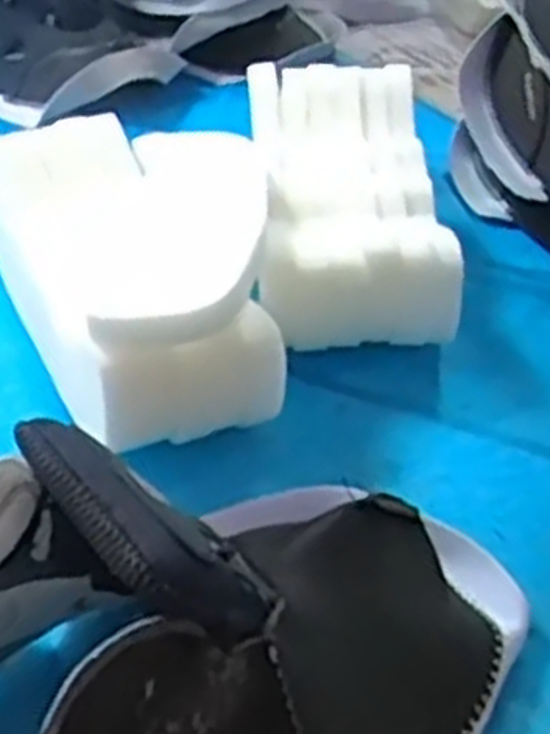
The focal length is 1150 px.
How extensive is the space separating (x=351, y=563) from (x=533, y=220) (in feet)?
1.18

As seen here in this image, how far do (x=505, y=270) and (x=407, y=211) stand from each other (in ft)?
0.31

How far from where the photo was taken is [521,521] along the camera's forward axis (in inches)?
22.28

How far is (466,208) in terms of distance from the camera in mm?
790

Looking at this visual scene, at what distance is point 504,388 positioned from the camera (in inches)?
25.20

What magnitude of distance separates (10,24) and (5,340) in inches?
13.67

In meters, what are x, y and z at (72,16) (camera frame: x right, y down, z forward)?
(-0.159, -0.275, 0.888)

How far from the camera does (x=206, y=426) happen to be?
56.7 centimetres

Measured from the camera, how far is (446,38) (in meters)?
0.99

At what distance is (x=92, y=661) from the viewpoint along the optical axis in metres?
0.33

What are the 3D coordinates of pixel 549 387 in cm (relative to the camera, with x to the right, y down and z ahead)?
(15.3, 1.1, 64.2)

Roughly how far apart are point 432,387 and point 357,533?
0.20 m

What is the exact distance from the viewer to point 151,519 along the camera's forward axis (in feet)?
1.14

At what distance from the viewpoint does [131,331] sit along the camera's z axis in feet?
1.71

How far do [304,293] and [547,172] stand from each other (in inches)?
8.33

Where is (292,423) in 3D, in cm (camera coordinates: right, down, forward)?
(0.9, 2.9, 61.1)

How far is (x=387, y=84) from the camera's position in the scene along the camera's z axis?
0.76 m

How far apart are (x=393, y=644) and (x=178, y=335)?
16.9 centimetres
